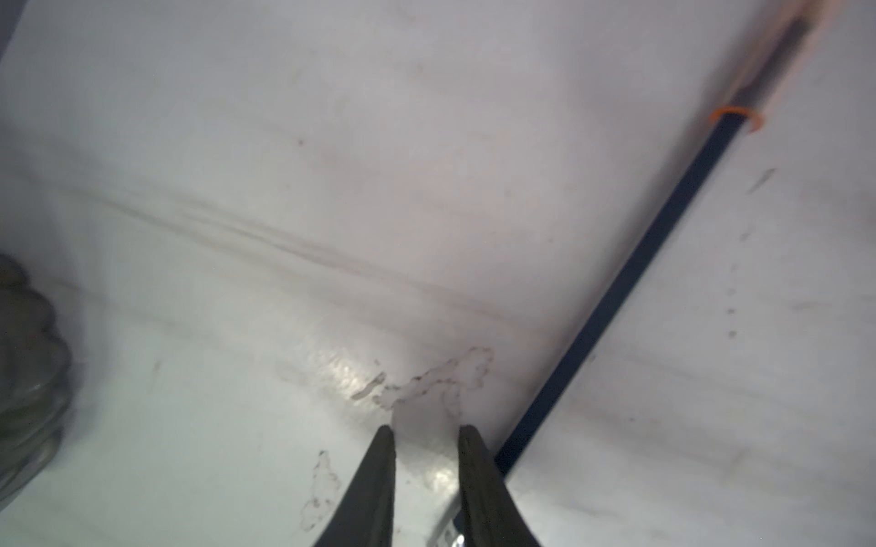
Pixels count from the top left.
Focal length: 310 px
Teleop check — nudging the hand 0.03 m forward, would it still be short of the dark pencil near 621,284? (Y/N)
N
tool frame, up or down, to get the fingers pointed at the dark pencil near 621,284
up
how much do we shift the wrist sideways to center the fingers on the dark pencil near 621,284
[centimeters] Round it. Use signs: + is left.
-5
